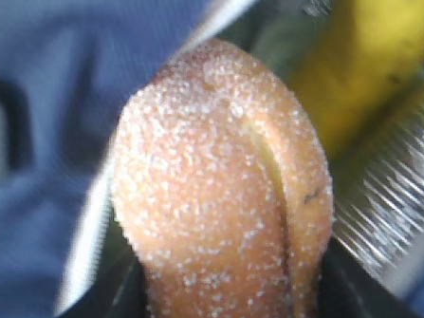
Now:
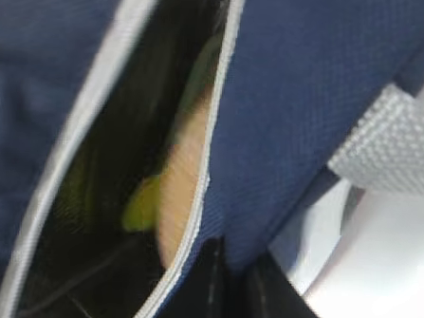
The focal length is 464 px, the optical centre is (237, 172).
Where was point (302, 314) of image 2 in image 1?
on the gripper
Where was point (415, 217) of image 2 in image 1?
out of view
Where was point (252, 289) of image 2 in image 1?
on the gripper
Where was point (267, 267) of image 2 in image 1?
on the gripper
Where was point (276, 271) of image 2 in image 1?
on the gripper
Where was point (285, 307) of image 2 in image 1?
on the gripper
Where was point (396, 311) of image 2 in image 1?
out of view
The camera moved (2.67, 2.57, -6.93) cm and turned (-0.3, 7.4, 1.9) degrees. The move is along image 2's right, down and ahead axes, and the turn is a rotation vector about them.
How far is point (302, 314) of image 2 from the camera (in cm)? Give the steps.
Match in image 1: it moves with the camera, so can't triangulate
Depth ≈ 8.2 cm
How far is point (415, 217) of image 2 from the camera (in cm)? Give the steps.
Match in image 1: out of view, so can't triangulate
Depth ≈ 29.5 cm
